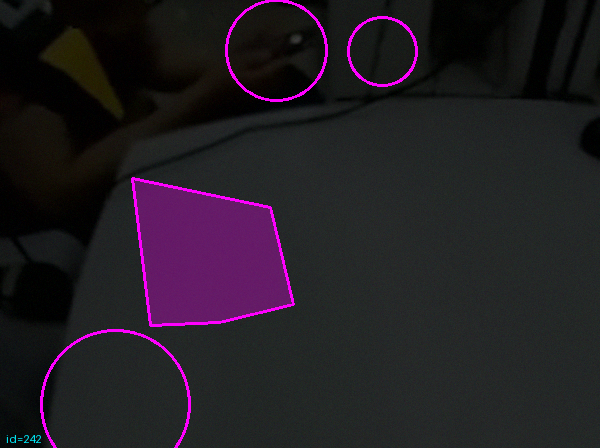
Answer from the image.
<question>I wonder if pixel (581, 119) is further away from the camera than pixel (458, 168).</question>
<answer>Yes.</answer>
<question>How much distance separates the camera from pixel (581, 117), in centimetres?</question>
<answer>41.9</answer>
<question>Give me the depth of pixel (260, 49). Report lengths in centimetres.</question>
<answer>63.2</answer>
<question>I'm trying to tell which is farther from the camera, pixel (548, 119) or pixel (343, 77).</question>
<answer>pixel (343, 77)</answer>
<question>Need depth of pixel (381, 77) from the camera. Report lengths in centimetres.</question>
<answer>205.1</answer>
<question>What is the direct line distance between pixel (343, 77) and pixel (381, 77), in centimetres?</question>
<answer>18.5</answer>
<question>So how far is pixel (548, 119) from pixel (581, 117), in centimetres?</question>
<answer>4.5</answer>
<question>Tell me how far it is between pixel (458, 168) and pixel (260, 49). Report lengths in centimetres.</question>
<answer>38.9</answer>
